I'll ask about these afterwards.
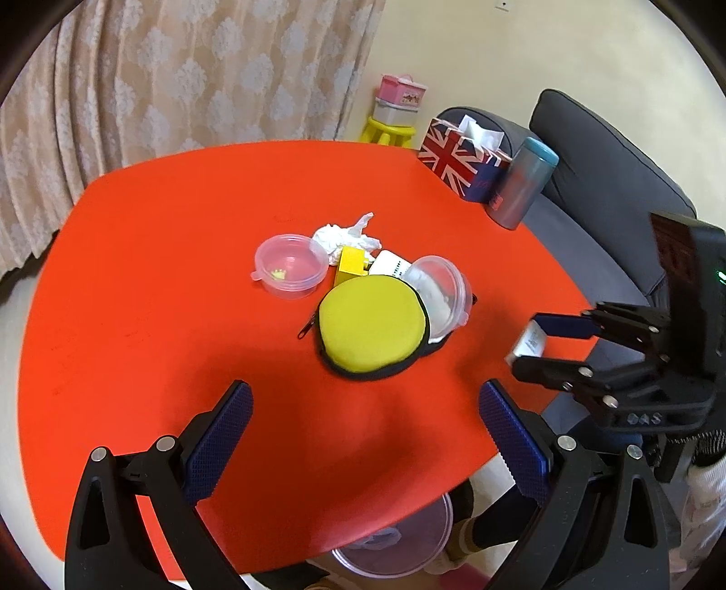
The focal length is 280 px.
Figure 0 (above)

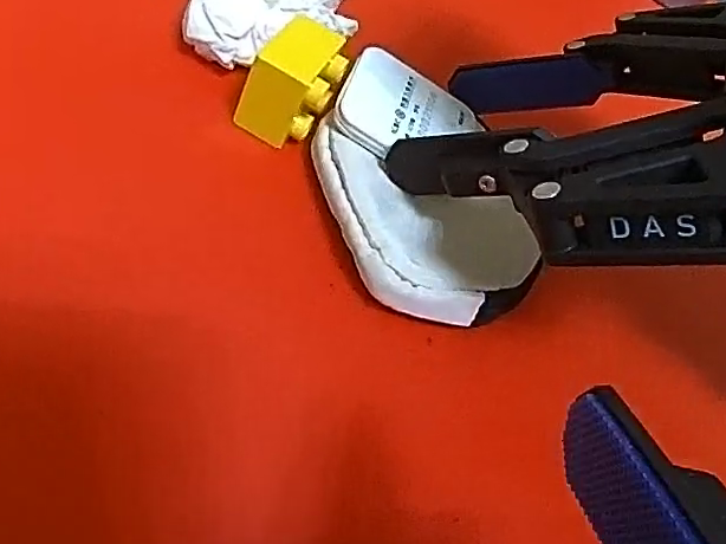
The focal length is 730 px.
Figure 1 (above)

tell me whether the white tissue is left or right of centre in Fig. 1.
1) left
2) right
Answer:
1
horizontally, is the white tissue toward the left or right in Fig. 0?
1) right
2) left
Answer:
1
